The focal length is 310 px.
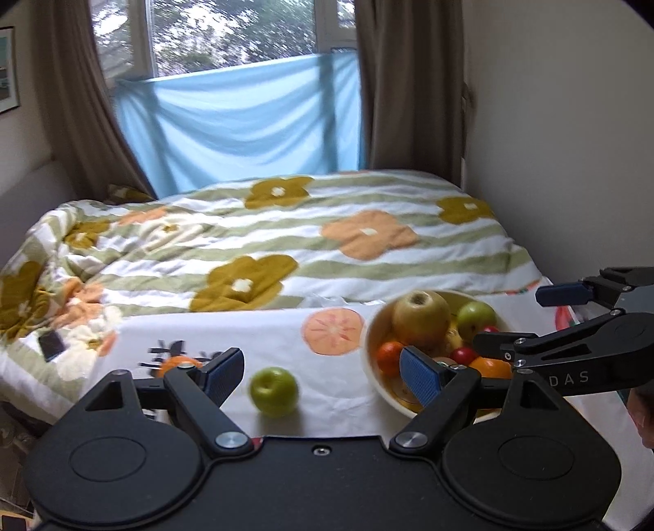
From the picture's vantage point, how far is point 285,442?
2.47 inches

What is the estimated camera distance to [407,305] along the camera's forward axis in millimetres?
341

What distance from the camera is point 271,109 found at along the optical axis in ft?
4.449

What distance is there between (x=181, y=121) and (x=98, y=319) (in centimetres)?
114.2

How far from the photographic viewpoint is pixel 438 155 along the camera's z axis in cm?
138.4

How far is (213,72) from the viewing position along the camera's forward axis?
1.191 meters

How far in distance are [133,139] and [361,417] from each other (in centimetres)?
177.3

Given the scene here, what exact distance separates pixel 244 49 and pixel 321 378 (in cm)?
156.2

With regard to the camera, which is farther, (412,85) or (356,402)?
(412,85)

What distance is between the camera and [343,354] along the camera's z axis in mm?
366

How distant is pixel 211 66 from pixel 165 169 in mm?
627

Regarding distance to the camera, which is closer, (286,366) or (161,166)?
(286,366)

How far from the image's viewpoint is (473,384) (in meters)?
0.086

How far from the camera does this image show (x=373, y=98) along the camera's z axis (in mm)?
1256

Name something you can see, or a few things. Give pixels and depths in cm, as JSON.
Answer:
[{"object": "printed cloth", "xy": [245, 331], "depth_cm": 40.6}, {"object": "loose green apple", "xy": [273, 390], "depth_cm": 28.3}]

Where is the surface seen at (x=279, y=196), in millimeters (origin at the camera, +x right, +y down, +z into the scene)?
(-167, -344, 1164)

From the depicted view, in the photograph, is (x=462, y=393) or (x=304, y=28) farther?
(x=304, y=28)

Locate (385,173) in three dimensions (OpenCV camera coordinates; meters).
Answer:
(0.284, -0.490, 1.273)
